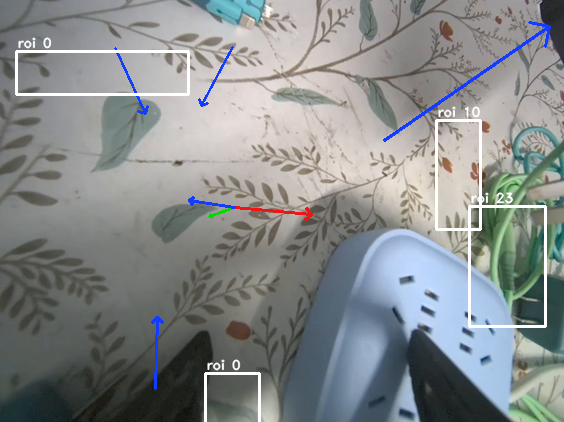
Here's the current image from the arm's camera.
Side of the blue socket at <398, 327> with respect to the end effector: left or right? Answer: Right
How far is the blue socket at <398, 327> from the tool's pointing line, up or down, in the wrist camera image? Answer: Up: 0.2 centimetres
